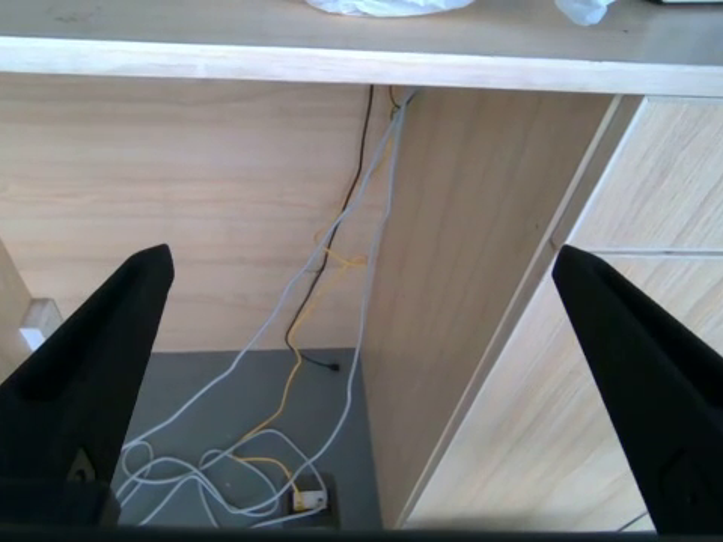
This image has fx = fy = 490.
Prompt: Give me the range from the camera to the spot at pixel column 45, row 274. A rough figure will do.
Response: 42 inches

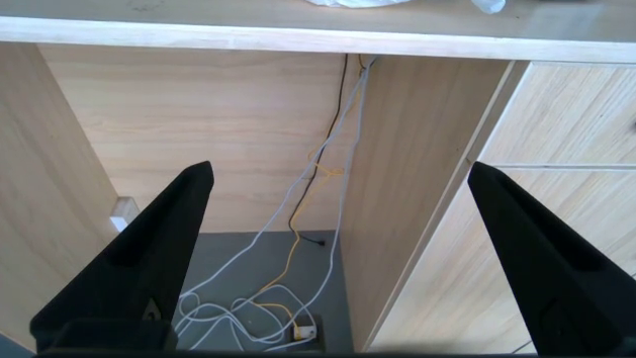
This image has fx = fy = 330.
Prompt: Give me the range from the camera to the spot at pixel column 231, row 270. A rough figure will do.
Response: 48 inches

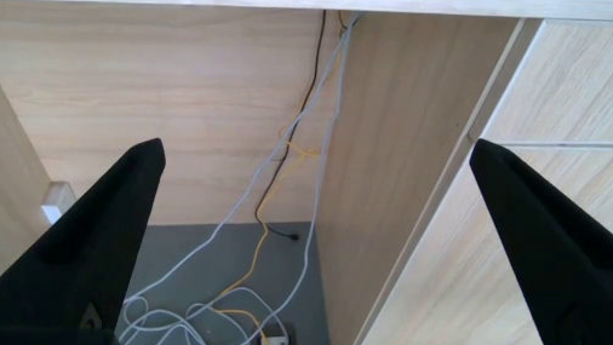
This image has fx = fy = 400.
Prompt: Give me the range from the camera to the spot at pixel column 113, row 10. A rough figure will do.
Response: 32 inches

